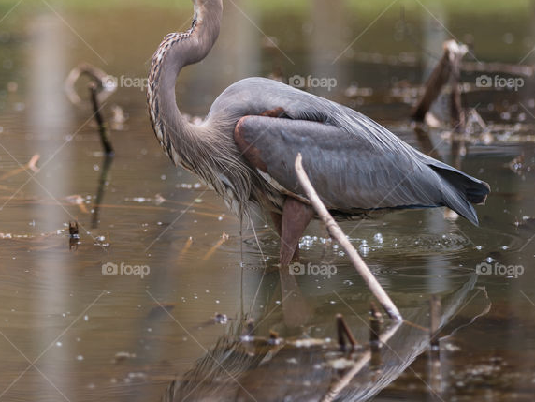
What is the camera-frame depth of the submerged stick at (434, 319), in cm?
1111.7
